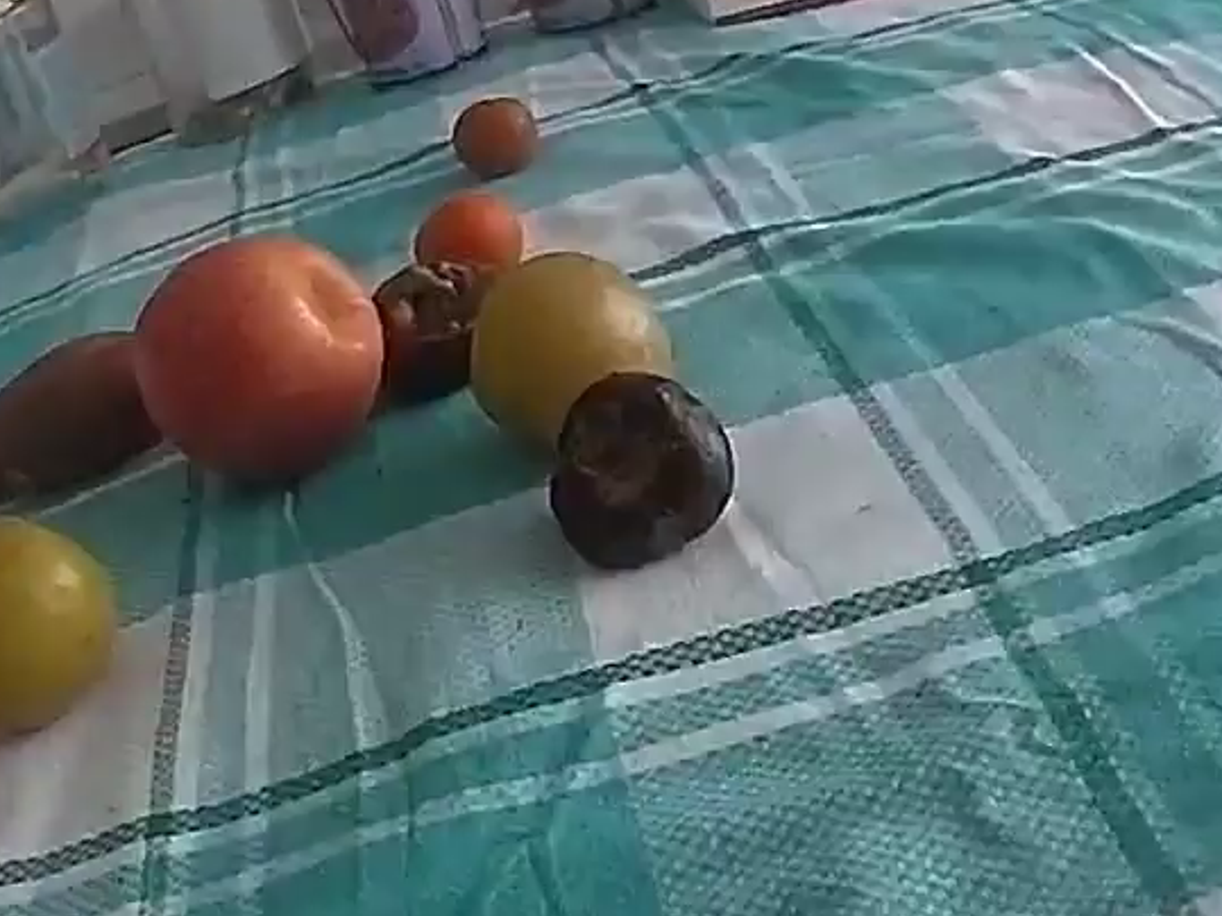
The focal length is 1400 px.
Suppose the red apple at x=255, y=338 and the yellow fruit at x=14, y=615 swapped spots. In the image, which side of the red apple would the yellow fruit at x=14, y=615 then be on: left or right?
=> right
Scanning the image right to left, which of the red apple or the yellow fruit at x=14, y=615 would the arm reach last?
=> the yellow fruit
If a gradient fades the image to black at its bottom edge, which of the yellow fruit at x=14, y=615 or the red apple would be dimmed more?
=> the yellow fruit
